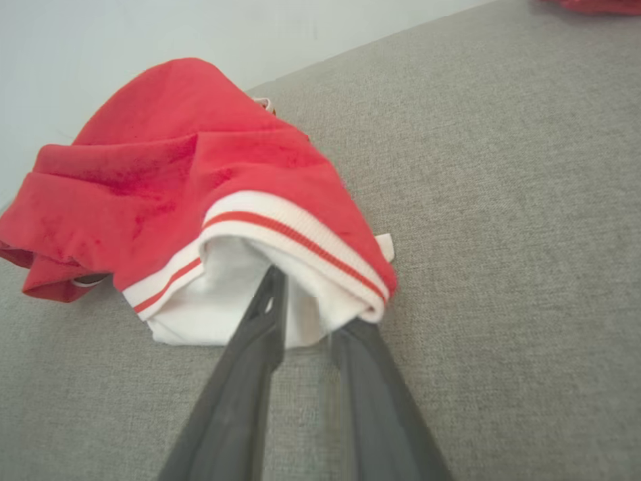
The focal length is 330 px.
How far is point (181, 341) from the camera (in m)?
0.15
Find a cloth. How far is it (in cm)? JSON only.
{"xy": [245, 188], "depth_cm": 9.6}
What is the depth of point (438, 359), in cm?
11.2
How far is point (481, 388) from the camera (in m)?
0.10
